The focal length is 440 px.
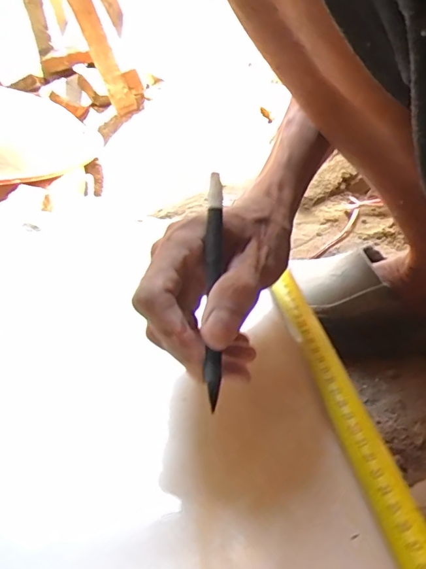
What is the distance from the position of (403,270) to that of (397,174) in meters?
0.125

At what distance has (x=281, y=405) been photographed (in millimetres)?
311

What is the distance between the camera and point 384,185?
1.108ft

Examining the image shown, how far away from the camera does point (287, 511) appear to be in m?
0.252

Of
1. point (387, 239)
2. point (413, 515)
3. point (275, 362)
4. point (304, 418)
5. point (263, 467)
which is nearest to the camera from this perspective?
point (413, 515)

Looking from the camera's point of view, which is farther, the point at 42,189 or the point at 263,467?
the point at 42,189

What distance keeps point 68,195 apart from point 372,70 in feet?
2.621

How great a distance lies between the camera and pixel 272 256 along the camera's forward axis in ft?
0.879

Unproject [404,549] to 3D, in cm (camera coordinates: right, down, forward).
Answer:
(9.6, 13.3, 22.3)

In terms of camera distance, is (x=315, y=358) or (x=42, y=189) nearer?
(x=315, y=358)

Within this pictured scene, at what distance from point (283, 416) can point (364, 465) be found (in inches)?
2.45

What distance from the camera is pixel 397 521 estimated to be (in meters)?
0.233

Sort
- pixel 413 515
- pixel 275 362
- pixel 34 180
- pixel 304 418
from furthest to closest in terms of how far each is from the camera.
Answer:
pixel 34 180, pixel 275 362, pixel 304 418, pixel 413 515

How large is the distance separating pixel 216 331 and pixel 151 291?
0.039 m

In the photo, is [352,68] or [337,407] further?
[337,407]

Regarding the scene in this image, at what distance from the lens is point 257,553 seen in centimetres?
23.5

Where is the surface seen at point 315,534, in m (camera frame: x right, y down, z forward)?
(0.057, 0.137, 0.244)

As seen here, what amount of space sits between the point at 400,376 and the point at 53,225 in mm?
787

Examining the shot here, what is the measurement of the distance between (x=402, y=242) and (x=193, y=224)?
0.443 metres

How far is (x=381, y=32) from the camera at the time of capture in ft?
0.721

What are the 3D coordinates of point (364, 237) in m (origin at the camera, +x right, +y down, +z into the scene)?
(0.213, -0.066, 0.627)

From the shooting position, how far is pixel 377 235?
62.0cm

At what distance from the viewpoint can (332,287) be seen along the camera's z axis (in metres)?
0.442
